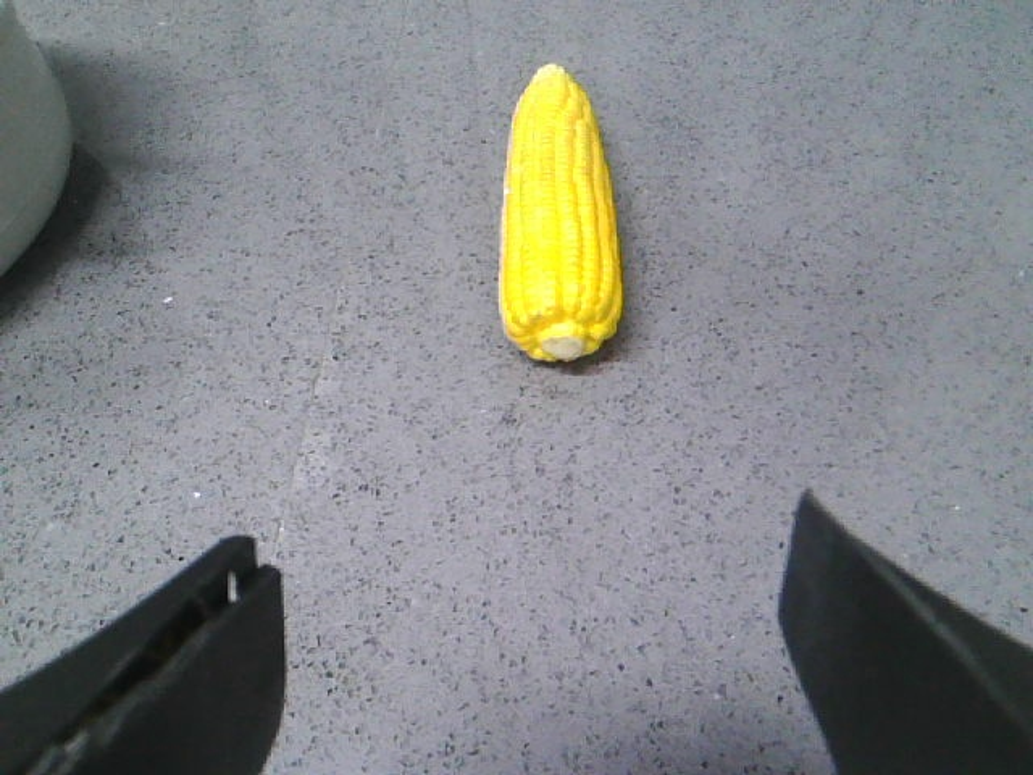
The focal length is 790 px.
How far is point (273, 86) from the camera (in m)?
0.465
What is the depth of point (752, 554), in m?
0.288
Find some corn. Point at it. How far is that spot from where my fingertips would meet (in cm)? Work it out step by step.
Where the fingertips would meet: at (531, 586), depth ≈ 11.7 cm
Corn: at (560, 291), depth ≈ 31.1 cm
Forward = object depth - fingertip depth = 31.1 - 11.7 = 19.4 cm
Right of the fingertips ≈ 1.6 cm
Down from the fingertips ≈ -6.2 cm
Straight-line distance = √(forward² + right² + down²) = √(19.4² + 1.6² + (-6.2)²) = 20.4 cm
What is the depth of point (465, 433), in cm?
32.2
